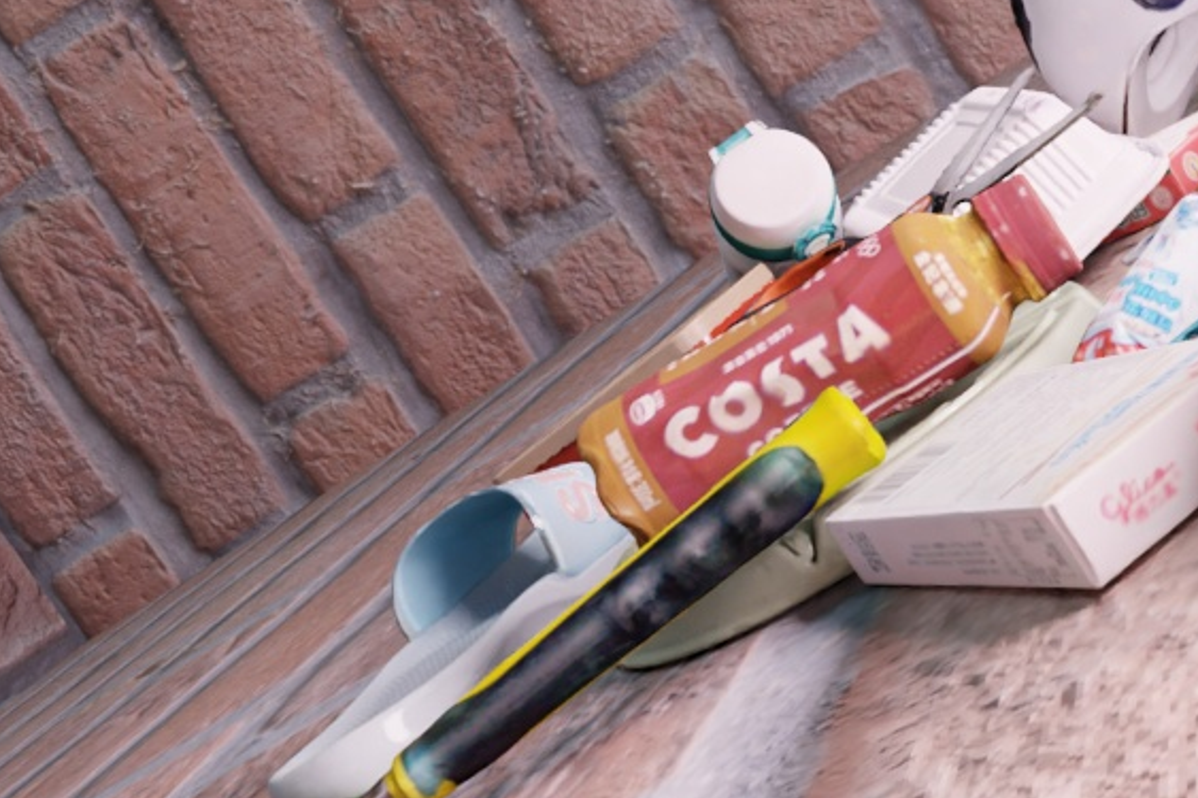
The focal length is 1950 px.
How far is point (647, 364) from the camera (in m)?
0.919
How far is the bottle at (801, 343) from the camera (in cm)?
65.6
